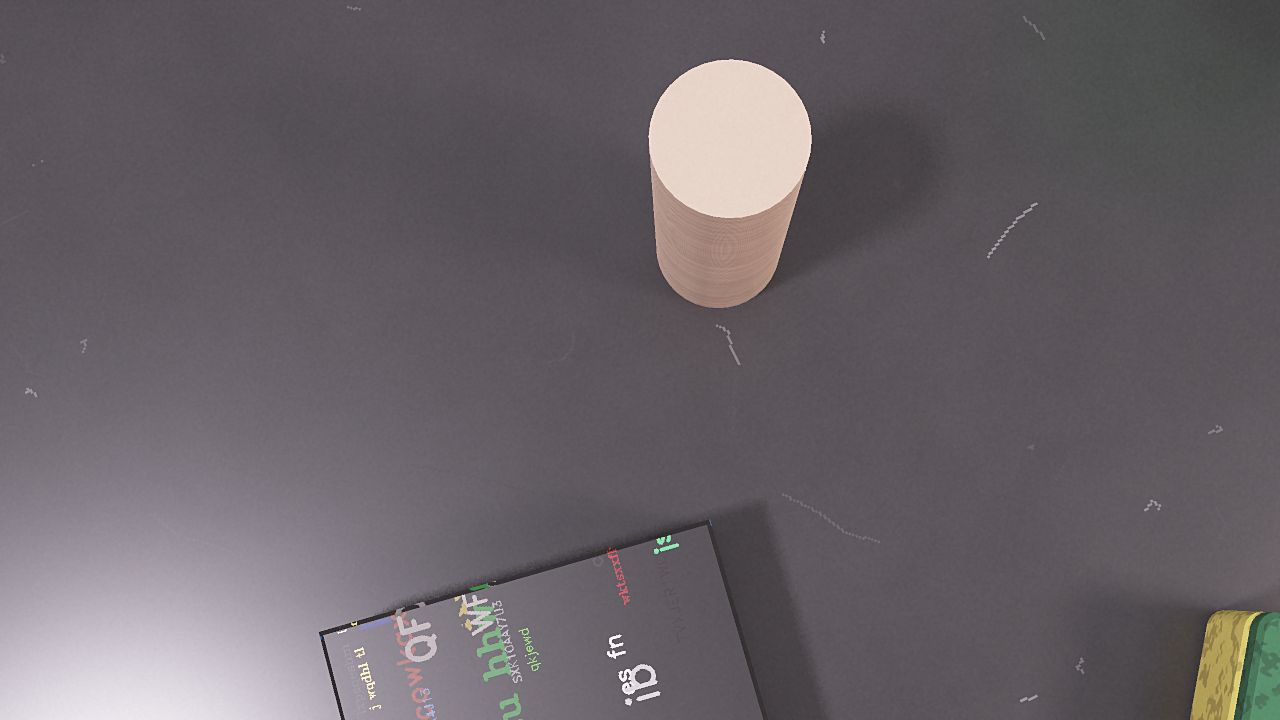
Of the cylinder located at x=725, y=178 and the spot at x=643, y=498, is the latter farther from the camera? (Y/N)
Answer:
Y
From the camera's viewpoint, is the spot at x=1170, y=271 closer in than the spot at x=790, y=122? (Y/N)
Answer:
N
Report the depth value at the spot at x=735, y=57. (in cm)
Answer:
33.4
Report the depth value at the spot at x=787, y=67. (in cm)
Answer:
33.4
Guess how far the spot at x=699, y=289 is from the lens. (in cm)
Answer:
31.1
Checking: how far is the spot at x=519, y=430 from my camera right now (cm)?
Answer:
32.5
